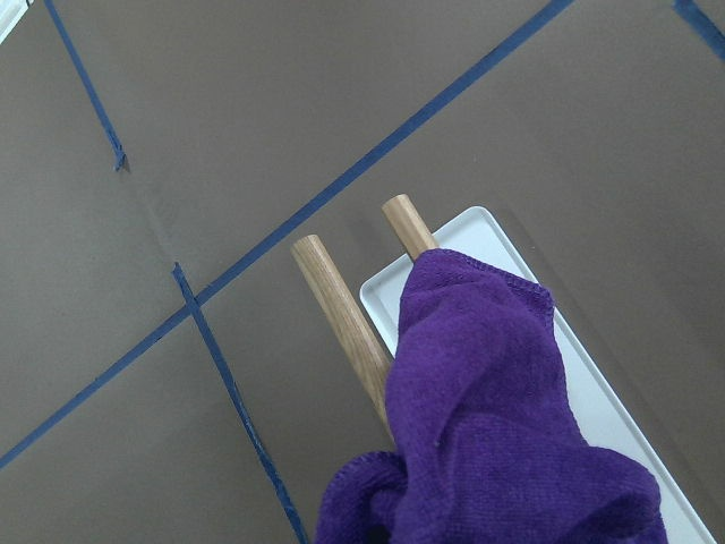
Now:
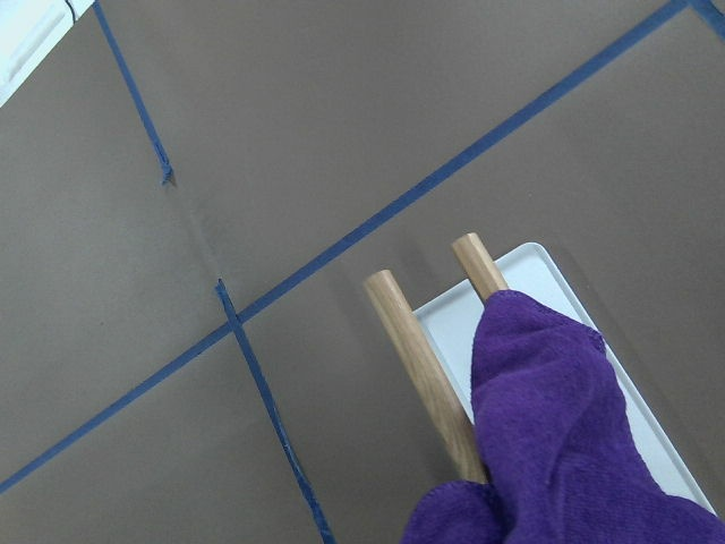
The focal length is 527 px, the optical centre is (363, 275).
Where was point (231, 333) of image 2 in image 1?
[190, 316]
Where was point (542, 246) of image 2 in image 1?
[486, 210]
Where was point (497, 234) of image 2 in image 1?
[444, 200]
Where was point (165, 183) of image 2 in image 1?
[119, 169]
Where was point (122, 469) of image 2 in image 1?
[90, 459]
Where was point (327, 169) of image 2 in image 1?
[277, 145]
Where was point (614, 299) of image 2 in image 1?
[559, 259]
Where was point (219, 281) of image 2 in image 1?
[175, 265]
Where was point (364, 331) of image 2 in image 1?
[318, 306]
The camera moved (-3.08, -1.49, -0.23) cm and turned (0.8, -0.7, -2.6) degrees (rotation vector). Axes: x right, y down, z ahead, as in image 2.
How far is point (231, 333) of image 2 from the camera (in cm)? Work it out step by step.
Match in image 1: (190, 316)
Lens distortion: small
Corrected for the turn = (190, 316) rotated by (-0.8, 0.7, 2.6) degrees = (195, 316)
Disparity in x = 195 - 231 = -36 px
Pixels from centre = 195 - 363 = -168 px
Depth = (focal length * move right - pixels from centre * move ahead) / disparity = (527 * (-3.08) - (-168) * (-0.23)) / (-36) = (-1623.16 - 38.64) / (-36) = -1661.8 / (-36) = 46.2 cm
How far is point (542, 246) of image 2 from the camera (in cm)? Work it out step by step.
Match in image 1: (486, 210)
Lens distortion: small
Corrected for the turn = (486, 210) rotated by (-0.8, 0.7, 2.6) degrees = (495, 223)
Disparity in x = 495 - 542 = -47 px
Pixels from centre = 495 - 363 = 132 px
Depth = (focal length * move right - pixels from centre * move ahead) / disparity = (527 * (-3.08) - 132 * (-0.23)) / (-47) = (-1623.16 - (-30.36)) / (-47) = -1592.8 / (-47) = 33.9 cm
